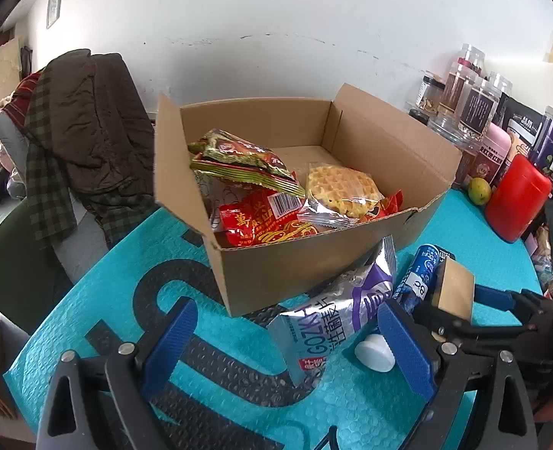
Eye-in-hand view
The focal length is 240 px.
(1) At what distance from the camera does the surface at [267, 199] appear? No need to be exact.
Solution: 21 cm
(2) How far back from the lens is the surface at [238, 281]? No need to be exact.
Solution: 13 cm
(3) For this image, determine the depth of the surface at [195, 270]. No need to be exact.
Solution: 20 cm
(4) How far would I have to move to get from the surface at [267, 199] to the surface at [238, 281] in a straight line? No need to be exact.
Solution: 9 cm
